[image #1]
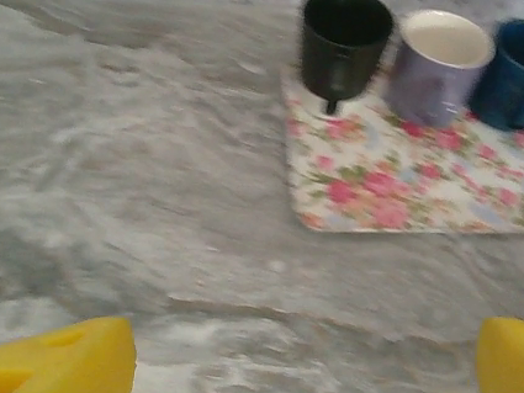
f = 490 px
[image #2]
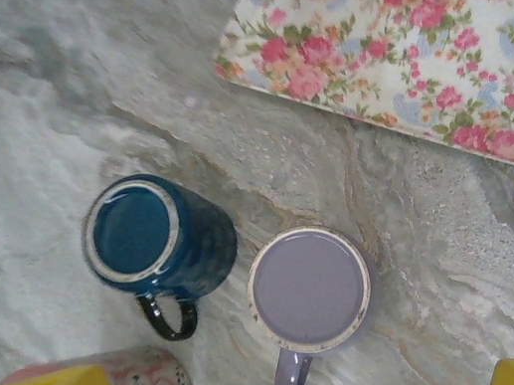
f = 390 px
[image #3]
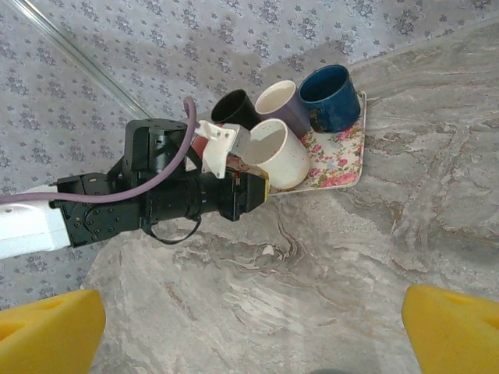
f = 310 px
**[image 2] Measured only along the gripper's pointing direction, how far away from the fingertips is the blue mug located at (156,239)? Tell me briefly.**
16cm from the fingertips.

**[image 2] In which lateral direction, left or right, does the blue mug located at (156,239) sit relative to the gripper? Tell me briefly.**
For the blue mug located at (156,239), it's left.

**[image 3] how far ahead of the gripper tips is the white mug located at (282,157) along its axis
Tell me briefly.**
37cm ahead.

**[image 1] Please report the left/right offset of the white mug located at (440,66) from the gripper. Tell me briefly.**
Should be 12cm right.

